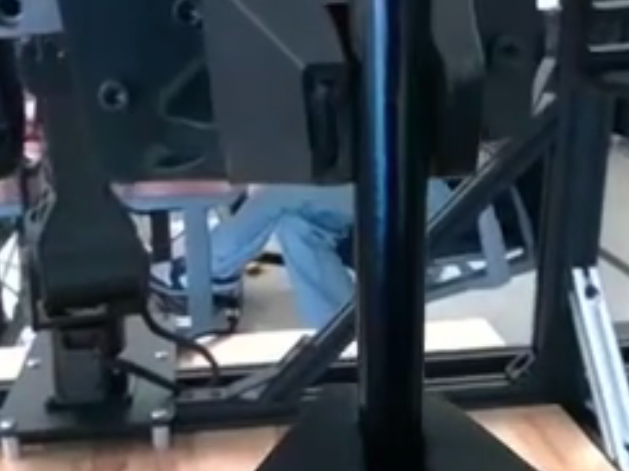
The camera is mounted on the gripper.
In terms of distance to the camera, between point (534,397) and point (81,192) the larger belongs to point (534,397).
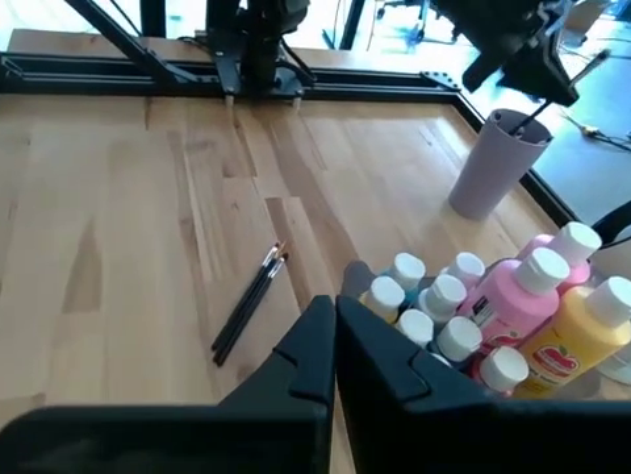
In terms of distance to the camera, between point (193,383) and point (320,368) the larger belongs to point (193,383).
